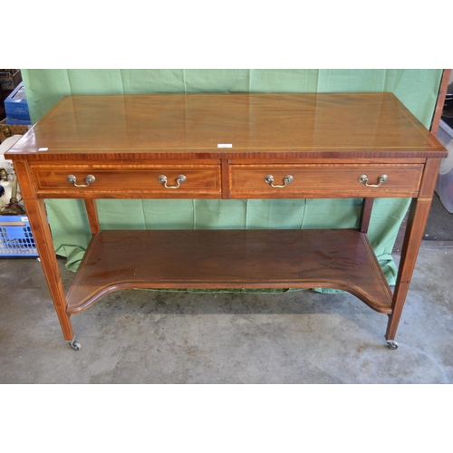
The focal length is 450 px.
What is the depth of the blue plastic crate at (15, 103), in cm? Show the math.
Edge pixels: (22, 81), (29, 124)
Actual size ≈ 24.0 cm
Apparent size = √((29 - 22)² + (124 - 81)²) = 44 px
Depth = focal length · actual size / apparent size = 450 · 24.0 / 44 = 245.5 cm
